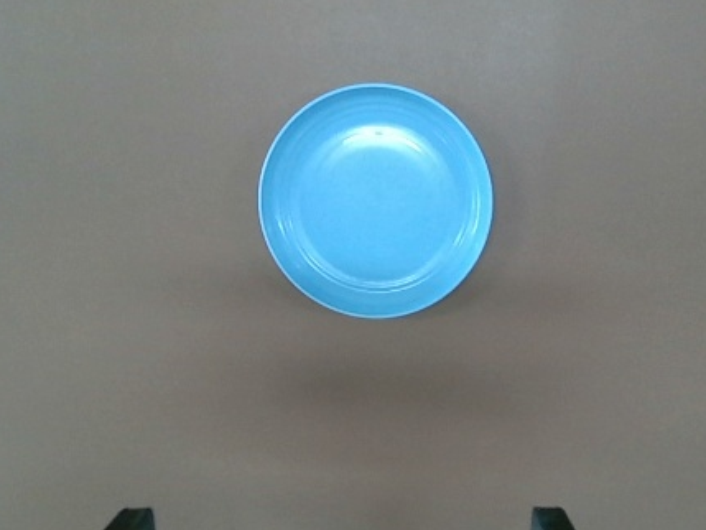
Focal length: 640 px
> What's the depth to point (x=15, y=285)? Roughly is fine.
around 61cm
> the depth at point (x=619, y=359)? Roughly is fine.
around 57cm
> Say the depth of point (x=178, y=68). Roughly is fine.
around 56cm
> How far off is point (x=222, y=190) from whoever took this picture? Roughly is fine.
around 57cm
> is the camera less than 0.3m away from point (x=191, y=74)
no
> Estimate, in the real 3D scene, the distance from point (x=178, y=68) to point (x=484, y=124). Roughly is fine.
around 27cm
